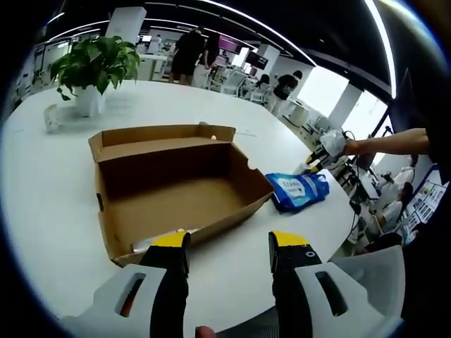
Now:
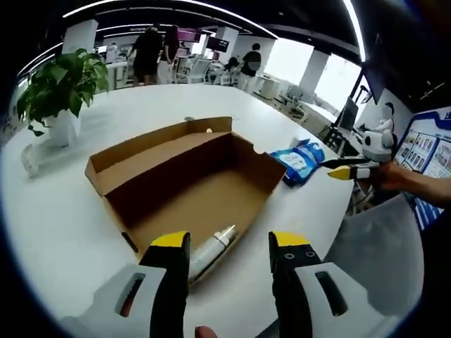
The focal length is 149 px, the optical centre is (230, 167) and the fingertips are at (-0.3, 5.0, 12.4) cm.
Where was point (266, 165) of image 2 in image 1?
[255, 182]
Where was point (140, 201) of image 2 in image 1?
[127, 180]
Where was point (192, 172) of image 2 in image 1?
[184, 169]
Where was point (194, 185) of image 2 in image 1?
[184, 183]
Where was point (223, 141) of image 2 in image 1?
[220, 148]
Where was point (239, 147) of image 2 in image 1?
[234, 158]
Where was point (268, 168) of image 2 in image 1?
[256, 185]
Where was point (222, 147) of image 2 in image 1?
[218, 154]
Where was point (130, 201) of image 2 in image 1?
[118, 176]
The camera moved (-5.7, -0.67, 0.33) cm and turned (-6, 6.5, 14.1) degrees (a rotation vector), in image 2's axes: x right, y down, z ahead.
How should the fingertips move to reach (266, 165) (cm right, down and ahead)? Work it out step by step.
Same point in image 1: (255, 182)
Lens distortion: small
Without the rotation = (255, 182) rotated by (6, -6.5, -14.1) degrees = (239, 162)
Shift in x = 239 - 266 = -27 px
Pixels from centre = 239 - 230 = 9 px
Depth = (focal length · move right - pixels from centre · move ahead) / shift = (149 · (-5.7) - 9 · 0.33) / (-27) = (-849.3 - 2.97) / (-27) = -852.27 / (-27) = 31.6 cm
Right of the camera = (x - centre x) · depth / focal length = (266 - 230) · 31.6 / 149 = 7.6 cm
Down from the camera = (y - centre y) · depth / focal length = (165 - 167) · 31.6 / 149 = -0.4 cm
From the fingertips = (right, down, depth) - fingertips = (7.6, -0.4, 31.6) - (-0.3, 5.0, 12.4) = (7.9, -5.4, 19.2) cm
Would the fingertips close on that exact spot? no
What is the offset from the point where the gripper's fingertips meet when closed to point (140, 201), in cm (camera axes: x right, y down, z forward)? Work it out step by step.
Same point in image 1: (127, 180)
Lens distortion: too large to triangulate
Depth ≈ 20.6 cm
Right of the camera ≈ -14.7 cm
Down from the camera ≈ 5.5 cm
From the fingertips = (right, down, depth) - fingertips = (-14.7, 5.5, 20.6) - (-0.3, 5.0, 12.4) = (-14.4, 0.5, 8.2) cm
Would the fingertips close on that exact spot? no
